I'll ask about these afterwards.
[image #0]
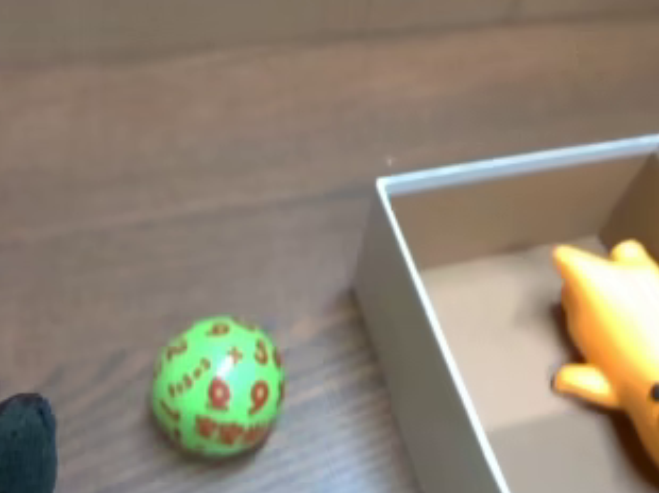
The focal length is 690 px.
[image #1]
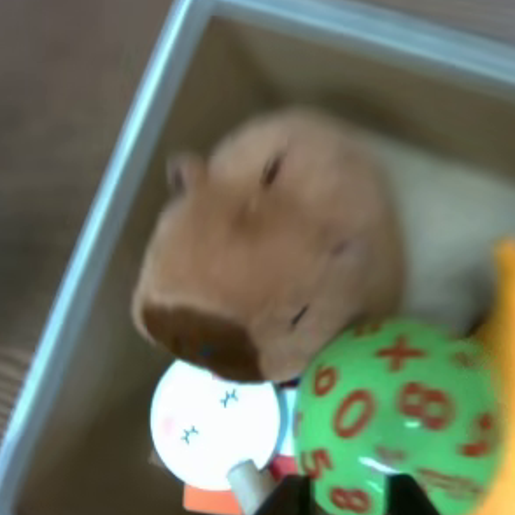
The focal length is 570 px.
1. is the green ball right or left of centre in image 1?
Right
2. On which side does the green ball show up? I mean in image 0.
Left
